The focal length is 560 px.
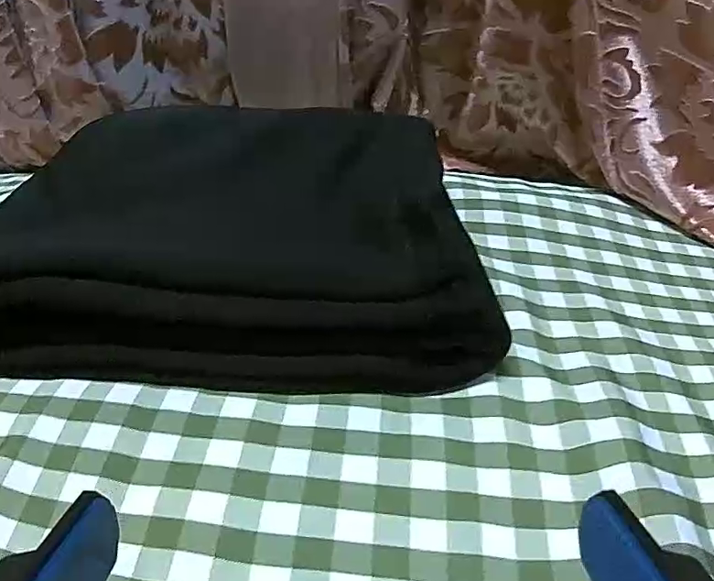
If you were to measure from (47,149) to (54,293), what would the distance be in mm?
350

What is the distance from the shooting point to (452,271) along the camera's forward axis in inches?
9.44

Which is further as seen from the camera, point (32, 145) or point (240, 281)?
point (32, 145)

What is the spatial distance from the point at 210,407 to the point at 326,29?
0.313m

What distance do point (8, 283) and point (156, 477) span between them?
0.383ft

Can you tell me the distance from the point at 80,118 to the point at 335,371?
385 millimetres

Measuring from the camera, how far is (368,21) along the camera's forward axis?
16.21 inches

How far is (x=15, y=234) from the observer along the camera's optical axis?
25.2 centimetres

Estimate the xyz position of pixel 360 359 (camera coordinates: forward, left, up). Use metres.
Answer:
(0.253, -0.001, -0.031)

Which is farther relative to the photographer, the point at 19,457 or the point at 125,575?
the point at 19,457

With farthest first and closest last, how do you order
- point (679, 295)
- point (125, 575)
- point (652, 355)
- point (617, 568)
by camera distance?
1. point (679, 295)
2. point (652, 355)
3. point (125, 575)
4. point (617, 568)

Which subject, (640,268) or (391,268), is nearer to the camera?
(391,268)

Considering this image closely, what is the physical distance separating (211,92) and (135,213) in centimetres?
23.3

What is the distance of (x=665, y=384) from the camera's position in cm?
27.7

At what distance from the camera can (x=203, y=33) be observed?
42.3 centimetres

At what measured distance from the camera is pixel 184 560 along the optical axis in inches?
7.14

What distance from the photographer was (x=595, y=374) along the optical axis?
11.04 inches

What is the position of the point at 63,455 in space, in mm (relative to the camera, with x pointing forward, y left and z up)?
(215, 130, -71)

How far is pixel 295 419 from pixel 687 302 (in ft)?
0.928

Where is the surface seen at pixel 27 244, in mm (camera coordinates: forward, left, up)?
(233, 156, 25)

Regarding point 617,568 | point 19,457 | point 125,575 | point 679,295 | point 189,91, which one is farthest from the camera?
point 189,91

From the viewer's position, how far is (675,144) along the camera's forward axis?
15.63 inches

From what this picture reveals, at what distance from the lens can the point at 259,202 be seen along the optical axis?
0.952 ft
